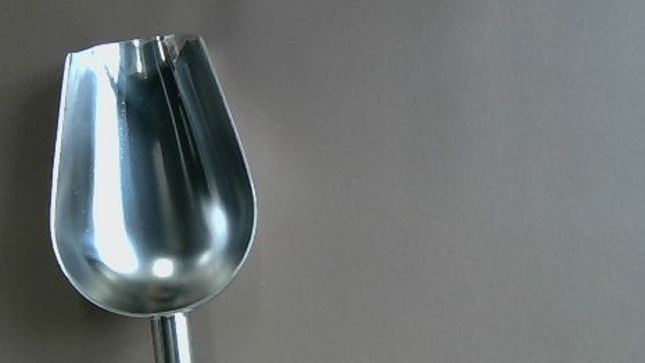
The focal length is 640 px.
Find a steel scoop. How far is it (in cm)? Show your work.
Position in the image: (153, 211)
Edge pixels: (63, 270), (229, 282)
Size in pixels = √((229 − 63)² + (282 − 270)²) = 166 px
Physical size ≈ 7.5 cm
Depth = focal length × physical size / size in pixels = 640 × 7.5 / 166 = 28.9 cm
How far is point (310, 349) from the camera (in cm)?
34.1
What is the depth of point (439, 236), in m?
0.338
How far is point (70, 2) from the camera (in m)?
0.337
